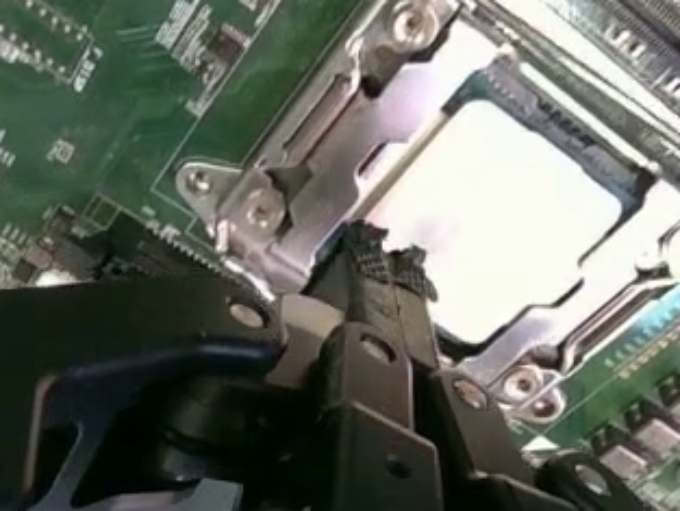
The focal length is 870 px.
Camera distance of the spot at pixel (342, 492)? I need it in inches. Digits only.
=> 3.2
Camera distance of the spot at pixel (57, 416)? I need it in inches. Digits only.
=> 3.4
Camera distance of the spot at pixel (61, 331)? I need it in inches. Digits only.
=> 3.5
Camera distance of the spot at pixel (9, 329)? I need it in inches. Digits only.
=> 3.4
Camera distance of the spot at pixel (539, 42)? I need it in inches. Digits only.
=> 6.0
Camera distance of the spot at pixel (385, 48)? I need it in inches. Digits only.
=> 6.0
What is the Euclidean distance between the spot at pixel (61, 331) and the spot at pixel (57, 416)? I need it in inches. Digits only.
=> 0.4
